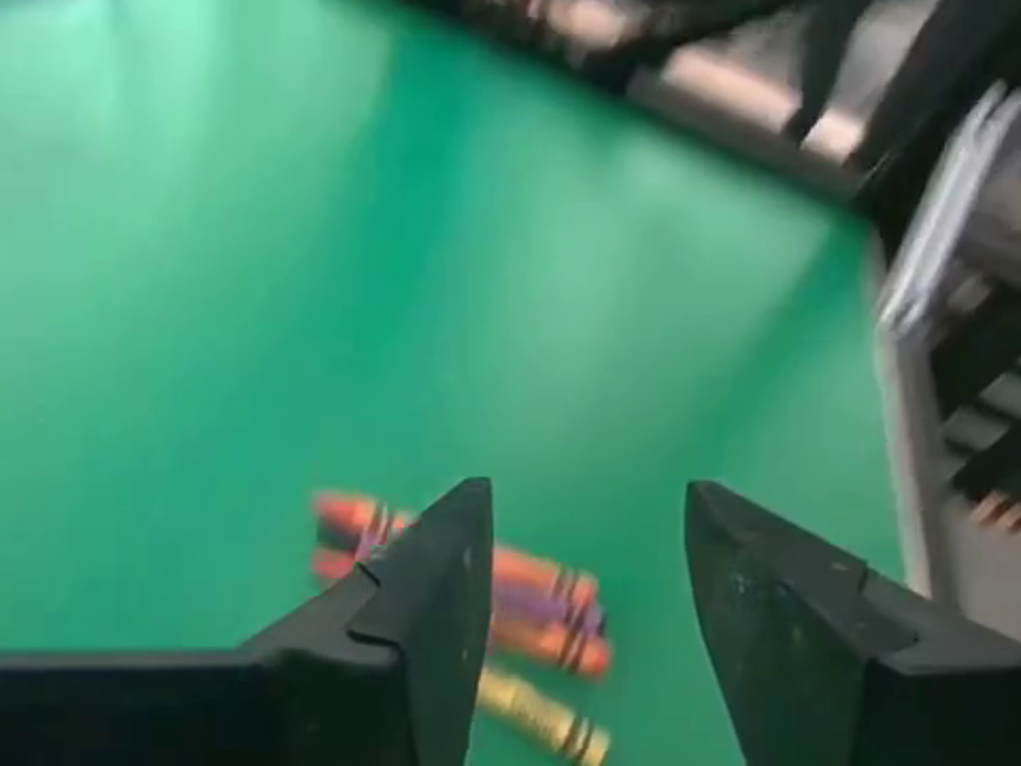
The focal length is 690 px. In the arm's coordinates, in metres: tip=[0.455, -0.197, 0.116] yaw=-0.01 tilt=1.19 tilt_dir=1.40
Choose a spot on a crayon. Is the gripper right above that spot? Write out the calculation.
Crayon: at (568, 733)
Going straight down, the gripper lands at: (415, 742)
Error right in the image ≈ 0.041 m
Error up in the image ≈ 0.004 m
Image right, in the arm's axes = (cos(yaw), sin(yaw)) = (cos(-0.01), sin(-0.01)) = (1.000, -0.010)
Image up, in the arm's axes = (-sin(yaw), cos(yaw)) = (0.010, 1.000)
Move = error right × image right + error up × image up = 0.041 × (1.000, -0.010) + 0.004 × (0.010, 1.000) = (0.041, 0.004) m
New position = tip + move = (0.455, -0.197) + (0.041, 0.004) = (0.496, -0.193) m
Length of the move = √(0.041² + 0.004²) = 0.041 m
Lined up (within 0.02 m)? 0.041 ≥ 0.02, so no
